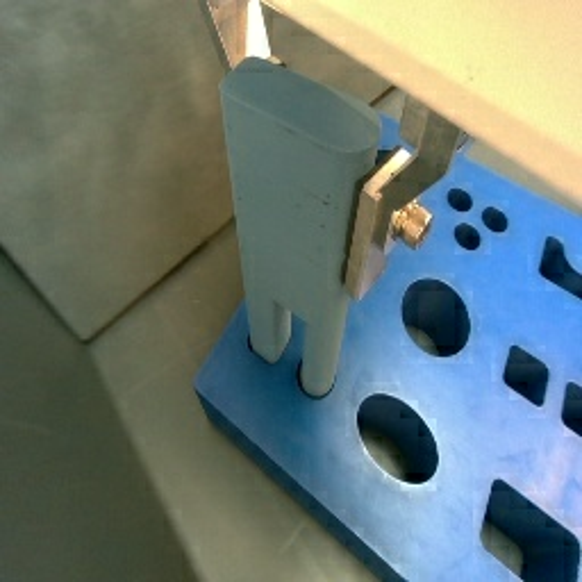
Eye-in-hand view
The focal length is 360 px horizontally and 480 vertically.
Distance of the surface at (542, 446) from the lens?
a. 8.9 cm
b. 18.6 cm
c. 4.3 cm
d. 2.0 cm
b
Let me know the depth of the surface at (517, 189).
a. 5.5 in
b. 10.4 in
b
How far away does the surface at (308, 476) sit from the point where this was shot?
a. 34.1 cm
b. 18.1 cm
b
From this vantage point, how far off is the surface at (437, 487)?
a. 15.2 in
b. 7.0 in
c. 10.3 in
b
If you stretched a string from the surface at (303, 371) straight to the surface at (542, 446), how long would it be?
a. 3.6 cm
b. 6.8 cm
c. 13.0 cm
c
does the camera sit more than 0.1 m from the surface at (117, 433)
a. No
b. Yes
b
